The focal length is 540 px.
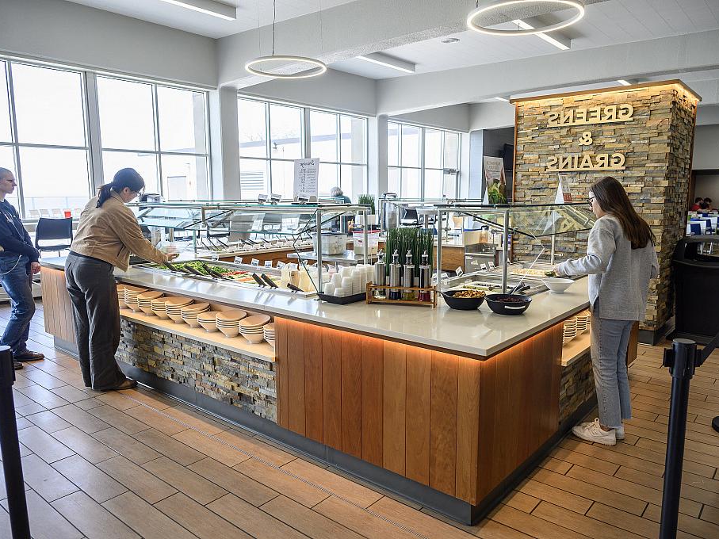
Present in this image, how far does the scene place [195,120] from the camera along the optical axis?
949 centimetres

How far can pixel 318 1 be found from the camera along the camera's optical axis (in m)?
7.00

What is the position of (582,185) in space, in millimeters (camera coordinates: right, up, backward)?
(2376, 900, -5748)

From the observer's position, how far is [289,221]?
138 inches

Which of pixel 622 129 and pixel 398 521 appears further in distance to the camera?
pixel 622 129

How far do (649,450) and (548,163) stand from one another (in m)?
3.57

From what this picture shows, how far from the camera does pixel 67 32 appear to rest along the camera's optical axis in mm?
7347

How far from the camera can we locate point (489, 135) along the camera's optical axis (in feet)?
53.2

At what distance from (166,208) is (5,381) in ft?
11.6

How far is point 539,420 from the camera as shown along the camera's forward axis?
294 centimetres

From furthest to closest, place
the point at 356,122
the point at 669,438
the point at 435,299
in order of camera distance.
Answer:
the point at 356,122 > the point at 435,299 > the point at 669,438

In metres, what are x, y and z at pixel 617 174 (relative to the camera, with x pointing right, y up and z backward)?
(2.63, 0.97, -5.49)

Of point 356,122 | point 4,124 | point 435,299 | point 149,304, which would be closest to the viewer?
point 435,299

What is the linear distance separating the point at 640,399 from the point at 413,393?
94.6 inches

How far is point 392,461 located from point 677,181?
15.4 feet

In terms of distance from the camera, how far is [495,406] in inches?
97.7

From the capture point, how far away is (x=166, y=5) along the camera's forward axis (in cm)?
742

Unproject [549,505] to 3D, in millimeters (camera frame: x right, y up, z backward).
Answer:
(933, -1157, -2643)

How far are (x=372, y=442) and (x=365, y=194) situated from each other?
413 inches

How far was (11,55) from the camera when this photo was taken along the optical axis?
23.0 feet

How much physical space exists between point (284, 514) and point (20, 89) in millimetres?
7546

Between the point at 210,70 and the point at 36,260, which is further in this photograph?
the point at 210,70

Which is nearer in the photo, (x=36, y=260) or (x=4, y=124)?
(x=36, y=260)
